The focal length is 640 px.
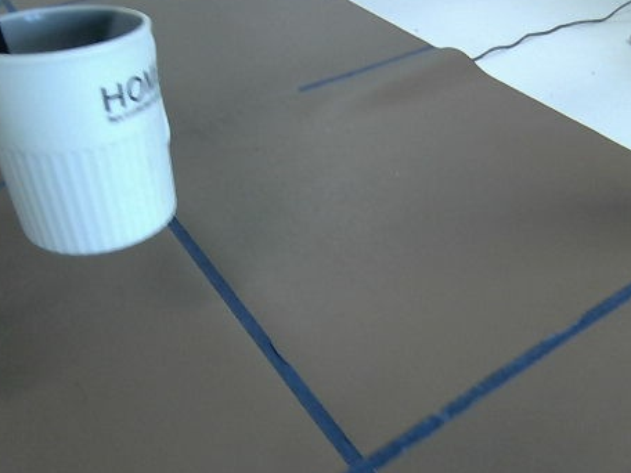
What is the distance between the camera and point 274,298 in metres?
0.466

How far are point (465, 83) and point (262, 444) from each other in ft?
1.598

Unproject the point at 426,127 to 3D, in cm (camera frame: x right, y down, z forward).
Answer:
(11.2, -10.9, 64.0)

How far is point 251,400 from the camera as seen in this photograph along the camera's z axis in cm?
39.7

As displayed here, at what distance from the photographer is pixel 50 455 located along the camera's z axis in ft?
1.220

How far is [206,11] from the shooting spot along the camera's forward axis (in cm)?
88.4

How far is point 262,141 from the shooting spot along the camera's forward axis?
2.060 feet

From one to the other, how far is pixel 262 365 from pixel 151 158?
0.151m

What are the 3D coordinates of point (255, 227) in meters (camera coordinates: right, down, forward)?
(-0.049, -0.007, 0.528)

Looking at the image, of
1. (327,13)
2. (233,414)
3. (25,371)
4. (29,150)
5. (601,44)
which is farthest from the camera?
(601,44)

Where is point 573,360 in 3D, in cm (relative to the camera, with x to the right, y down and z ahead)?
(16.9, 8.1, 41.4)

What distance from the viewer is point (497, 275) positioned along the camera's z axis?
476 mm

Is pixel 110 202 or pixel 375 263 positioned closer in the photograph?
pixel 110 202

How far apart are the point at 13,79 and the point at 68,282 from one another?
211 millimetres

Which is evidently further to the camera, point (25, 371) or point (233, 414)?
point (25, 371)

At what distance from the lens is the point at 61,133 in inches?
12.72

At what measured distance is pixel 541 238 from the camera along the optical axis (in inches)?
19.93

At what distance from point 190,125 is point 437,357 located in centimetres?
36.8

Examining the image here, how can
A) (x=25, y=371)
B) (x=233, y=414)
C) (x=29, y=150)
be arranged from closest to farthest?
(x=29, y=150)
(x=233, y=414)
(x=25, y=371)

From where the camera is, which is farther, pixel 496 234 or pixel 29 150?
pixel 496 234

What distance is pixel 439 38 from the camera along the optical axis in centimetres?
103.9

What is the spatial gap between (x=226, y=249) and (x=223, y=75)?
0.304m

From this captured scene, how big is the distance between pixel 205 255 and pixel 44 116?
0.206 m
